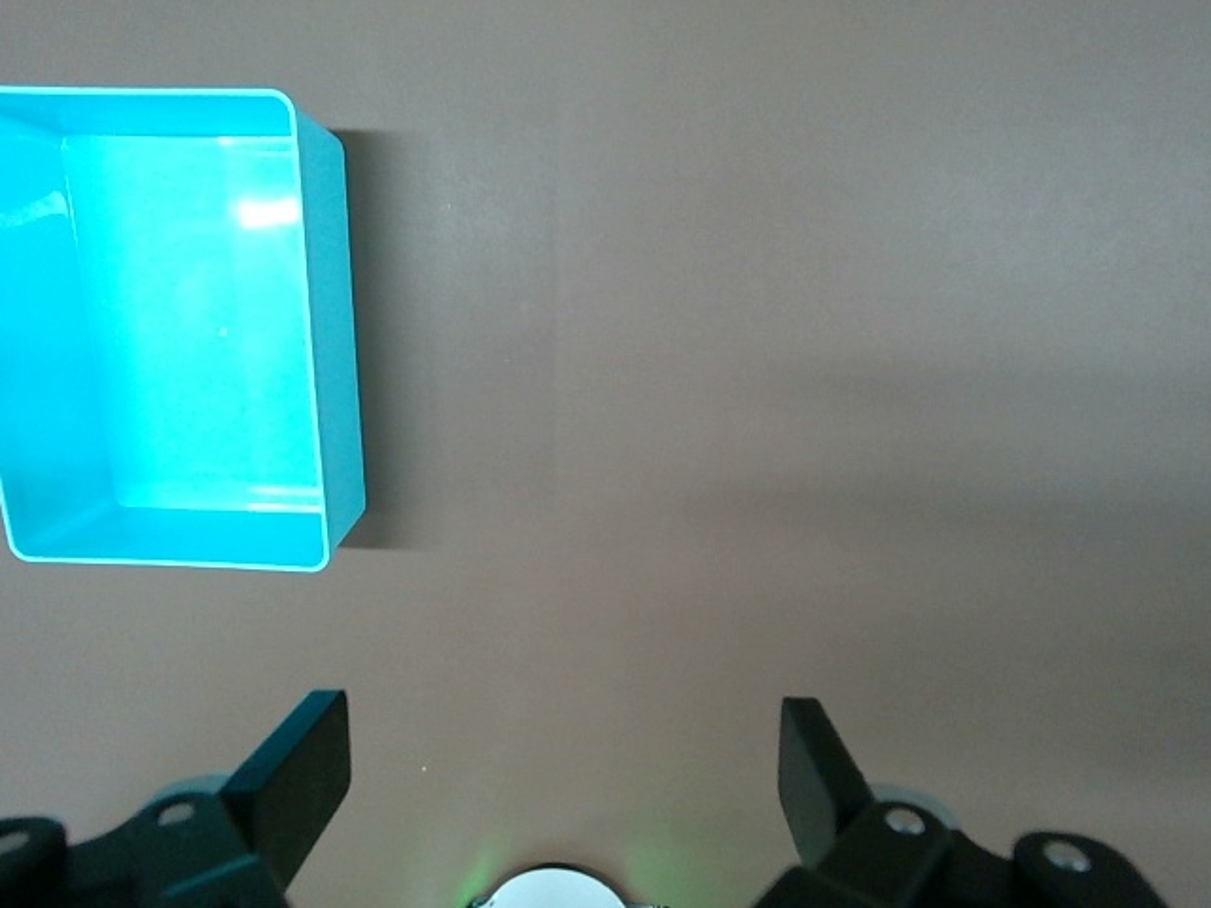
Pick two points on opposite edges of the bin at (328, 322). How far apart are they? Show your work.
Physical size ≈ 32.8 cm
Edges: (182, 89), (182, 566)
Size in the image = 566 − 89 = 477 px
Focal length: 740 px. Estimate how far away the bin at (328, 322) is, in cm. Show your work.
Distance from the camera = focal length × physical size / size in the image = 740 × 32.8 / 477 = 50.9 cm
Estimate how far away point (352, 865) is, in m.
0.70
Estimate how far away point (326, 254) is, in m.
0.53
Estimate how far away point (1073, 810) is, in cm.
65.8
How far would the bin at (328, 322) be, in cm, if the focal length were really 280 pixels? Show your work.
Distance from the camera = focal length × physical size / size in the image = 280 × 32.8 / 477 = 19.3 cm
